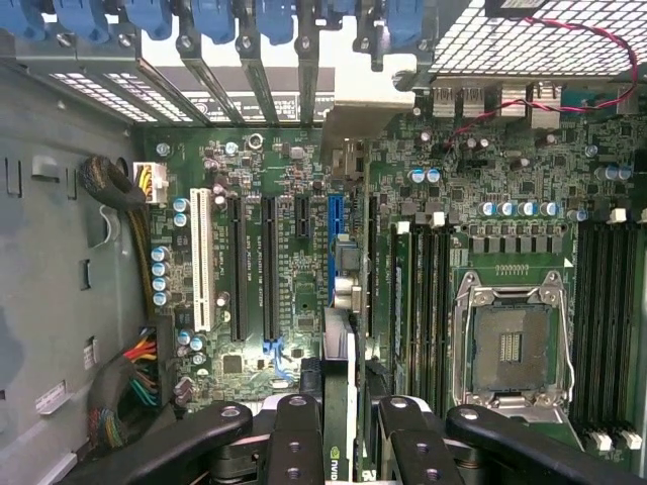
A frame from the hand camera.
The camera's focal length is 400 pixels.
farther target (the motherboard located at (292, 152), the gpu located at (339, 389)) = the motherboard
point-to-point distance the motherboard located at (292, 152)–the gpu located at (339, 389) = 15.7 cm
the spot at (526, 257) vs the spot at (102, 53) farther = the spot at (526, 257)
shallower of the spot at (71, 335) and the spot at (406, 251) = the spot at (71, 335)
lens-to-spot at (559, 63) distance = 19.4 cm
